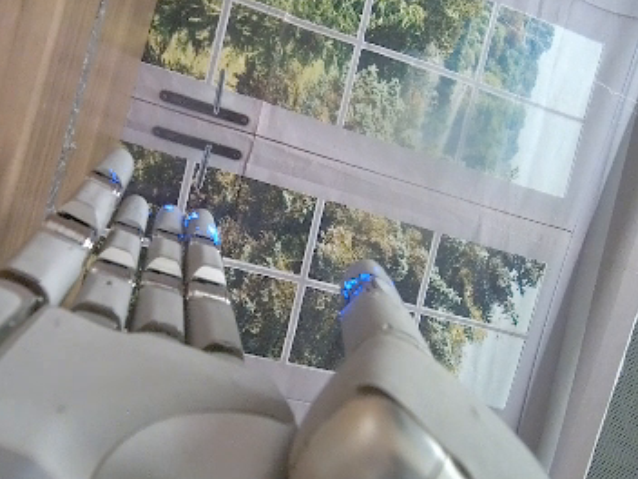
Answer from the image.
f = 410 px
the spot at pixel (397, 236) range from camera: 661 mm
range delta the spot at pixel (251, 274) minus the spot at pixel (82, 39): 350 mm
Euclidean distance the spot at pixel (557, 365) to the spot at pixel (323, 84): 581 mm
